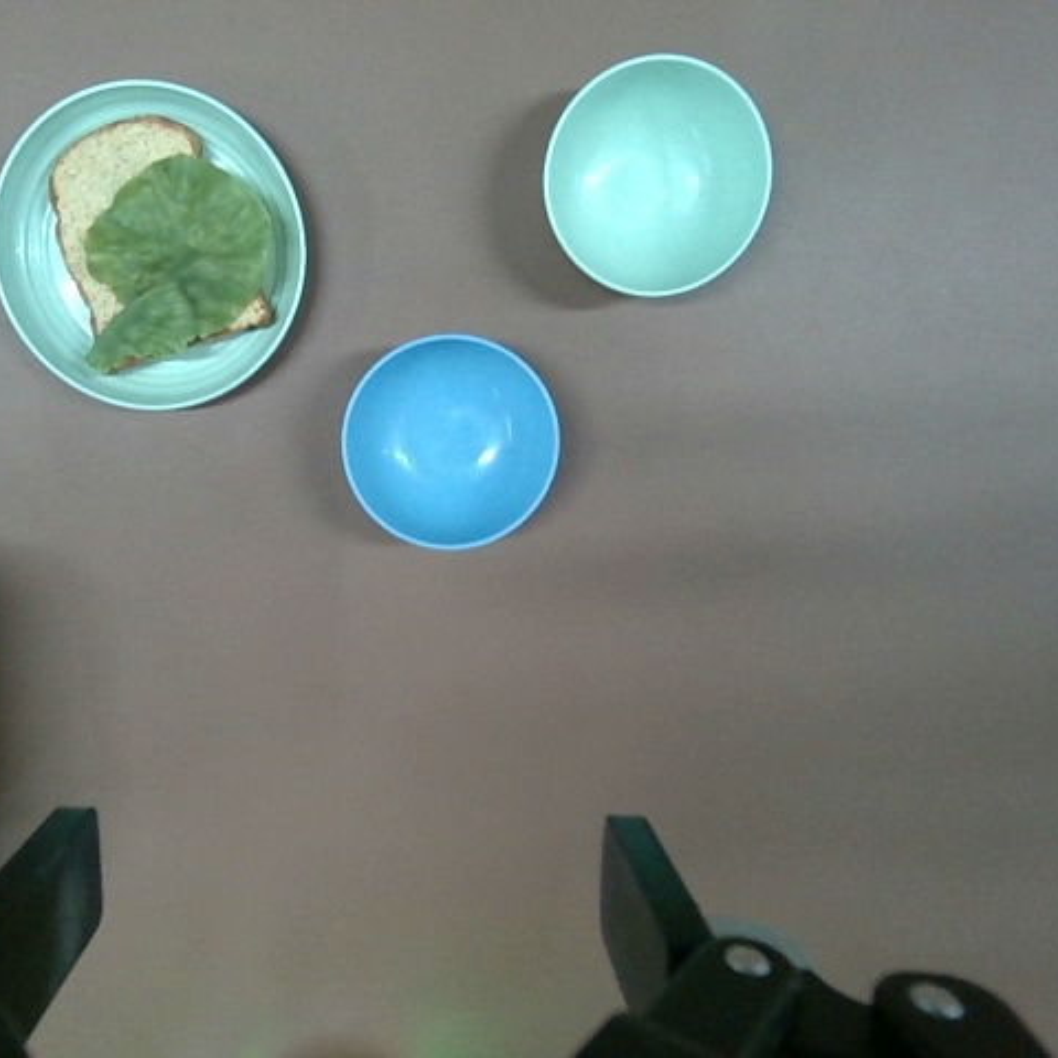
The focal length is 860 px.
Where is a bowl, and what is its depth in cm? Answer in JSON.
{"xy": [655, 181], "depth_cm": 54.2}
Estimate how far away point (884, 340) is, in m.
0.576
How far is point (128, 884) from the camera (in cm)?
66.2
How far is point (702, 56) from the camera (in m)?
0.538
